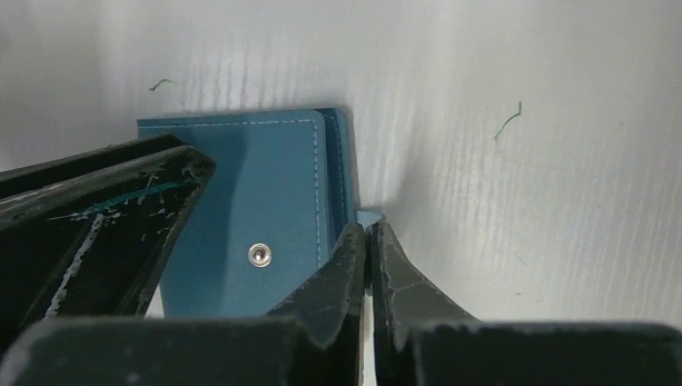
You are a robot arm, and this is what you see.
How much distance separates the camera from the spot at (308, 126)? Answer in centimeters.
About 17.8 cm from the camera.
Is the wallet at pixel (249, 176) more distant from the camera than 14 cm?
Yep
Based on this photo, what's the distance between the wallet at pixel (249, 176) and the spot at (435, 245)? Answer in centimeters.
~7.9 cm
